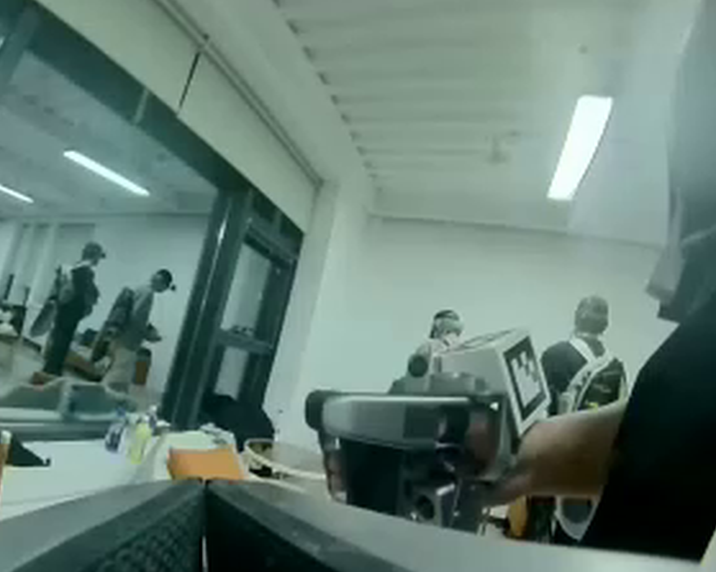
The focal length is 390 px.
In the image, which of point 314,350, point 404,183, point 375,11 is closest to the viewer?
point 375,11

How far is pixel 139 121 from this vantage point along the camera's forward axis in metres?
1.737

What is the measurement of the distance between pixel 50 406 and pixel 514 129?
3.434m

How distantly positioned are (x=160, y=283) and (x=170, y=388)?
0.683m

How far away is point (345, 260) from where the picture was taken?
3.643 meters

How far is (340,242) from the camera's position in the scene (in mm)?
3479

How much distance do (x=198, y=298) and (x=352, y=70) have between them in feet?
5.923

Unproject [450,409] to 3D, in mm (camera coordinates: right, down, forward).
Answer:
(60, 76, 252)

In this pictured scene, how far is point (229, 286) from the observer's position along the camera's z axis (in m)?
2.396

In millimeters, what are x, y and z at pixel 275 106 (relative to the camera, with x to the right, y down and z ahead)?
(-471, -1184, 2409)

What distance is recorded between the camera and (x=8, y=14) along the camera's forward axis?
0.831 metres

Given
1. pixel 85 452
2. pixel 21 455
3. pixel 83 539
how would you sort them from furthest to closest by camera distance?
pixel 85 452, pixel 21 455, pixel 83 539

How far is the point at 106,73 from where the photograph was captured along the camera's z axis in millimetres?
1439

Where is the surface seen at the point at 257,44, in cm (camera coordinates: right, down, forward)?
(-45.4, -133.7, 191.7)

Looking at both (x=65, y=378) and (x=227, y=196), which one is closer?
(x=65, y=378)

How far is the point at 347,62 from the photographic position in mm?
2382

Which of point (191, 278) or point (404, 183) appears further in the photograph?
point (404, 183)

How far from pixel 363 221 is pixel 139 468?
3197 mm

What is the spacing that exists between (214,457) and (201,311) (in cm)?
109.9

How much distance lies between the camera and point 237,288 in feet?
8.588

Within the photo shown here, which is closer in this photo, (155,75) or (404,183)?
(155,75)

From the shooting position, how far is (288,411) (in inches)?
116.96

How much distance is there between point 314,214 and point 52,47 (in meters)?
2.400
